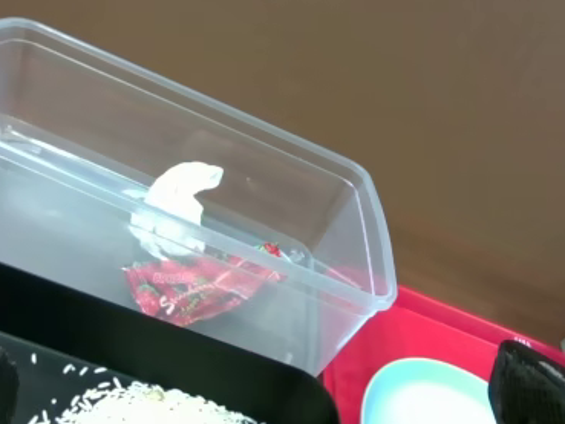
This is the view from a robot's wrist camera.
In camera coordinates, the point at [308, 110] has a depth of 594 millimetres.
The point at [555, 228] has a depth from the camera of 666 millimetres.
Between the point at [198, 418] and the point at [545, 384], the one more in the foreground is the point at [545, 384].
